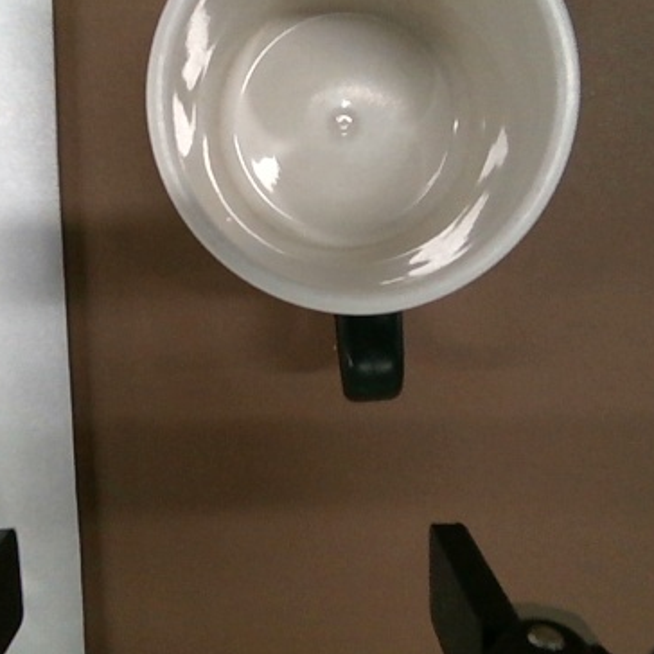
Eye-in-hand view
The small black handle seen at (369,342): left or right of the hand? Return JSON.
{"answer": "right"}

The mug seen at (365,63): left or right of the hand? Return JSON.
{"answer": "right"}

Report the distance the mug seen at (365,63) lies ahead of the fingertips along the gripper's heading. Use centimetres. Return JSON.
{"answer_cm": 8.5}

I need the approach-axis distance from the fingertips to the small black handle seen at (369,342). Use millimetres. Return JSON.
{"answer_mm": 32}

